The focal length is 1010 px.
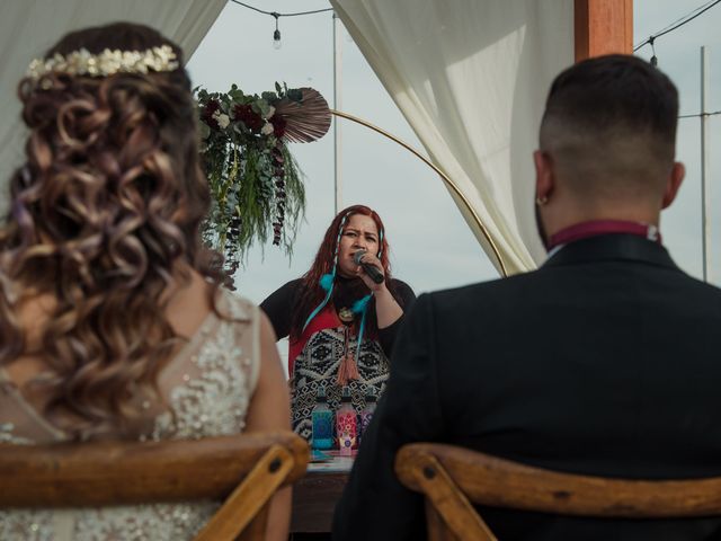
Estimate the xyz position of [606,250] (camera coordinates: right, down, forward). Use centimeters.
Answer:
(39, -3, 158)

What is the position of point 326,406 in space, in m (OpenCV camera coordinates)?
(-0.12, 0.48, 3.58)

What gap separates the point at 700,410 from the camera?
4.86 ft

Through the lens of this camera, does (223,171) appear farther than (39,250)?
Yes

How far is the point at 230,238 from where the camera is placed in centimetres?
373

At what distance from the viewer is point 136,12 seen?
416cm

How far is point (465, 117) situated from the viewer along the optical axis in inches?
164

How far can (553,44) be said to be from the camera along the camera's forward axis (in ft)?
13.3

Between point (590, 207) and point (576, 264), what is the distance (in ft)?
0.33

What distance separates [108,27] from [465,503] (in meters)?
0.89

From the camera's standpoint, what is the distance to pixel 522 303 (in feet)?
5.02

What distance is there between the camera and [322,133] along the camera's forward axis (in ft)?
13.4

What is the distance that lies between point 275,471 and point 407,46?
3.14m

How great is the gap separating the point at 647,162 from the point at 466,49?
105 inches

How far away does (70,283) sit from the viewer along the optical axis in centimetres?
139

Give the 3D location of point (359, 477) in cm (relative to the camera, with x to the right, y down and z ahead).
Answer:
(0, 32, 156)

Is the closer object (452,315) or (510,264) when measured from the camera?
(452,315)

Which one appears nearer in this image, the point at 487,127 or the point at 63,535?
the point at 63,535

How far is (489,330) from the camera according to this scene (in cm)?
153

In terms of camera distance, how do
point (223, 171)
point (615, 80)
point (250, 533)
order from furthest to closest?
1. point (223, 171)
2. point (615, 80)
3. point (250, 533)

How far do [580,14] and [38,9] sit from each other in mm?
2166

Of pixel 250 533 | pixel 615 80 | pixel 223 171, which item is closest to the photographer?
pixel 250 533

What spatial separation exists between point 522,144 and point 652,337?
2.68 metres
